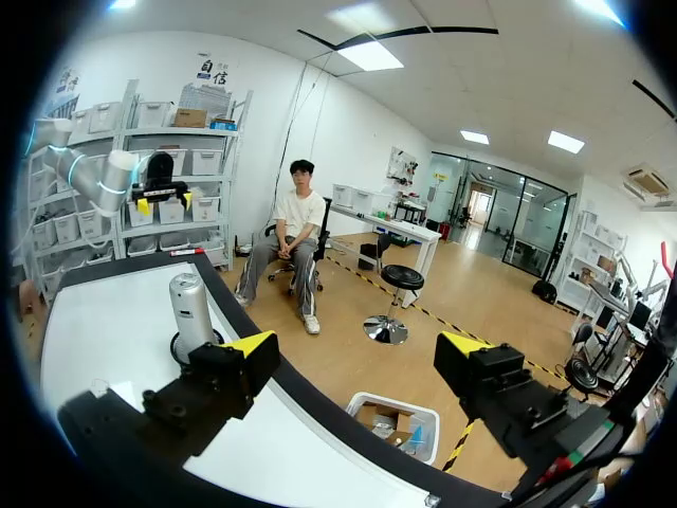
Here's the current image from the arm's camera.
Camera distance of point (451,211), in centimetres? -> 553.2 centimetres from the camera.
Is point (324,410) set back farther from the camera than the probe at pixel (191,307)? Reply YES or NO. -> YES
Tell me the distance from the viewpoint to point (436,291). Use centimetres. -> Around 265.0 centimetres.
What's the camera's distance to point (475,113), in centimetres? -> Looks like 287.9 centimetres.
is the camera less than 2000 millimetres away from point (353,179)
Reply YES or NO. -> NO
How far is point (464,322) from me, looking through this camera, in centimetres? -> I'd estimate 204.3 centimetres.
